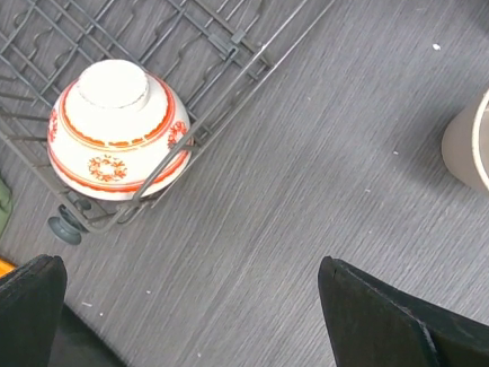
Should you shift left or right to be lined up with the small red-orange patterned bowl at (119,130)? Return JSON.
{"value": "left"}

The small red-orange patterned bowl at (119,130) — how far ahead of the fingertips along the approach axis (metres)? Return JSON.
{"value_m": 0.153}

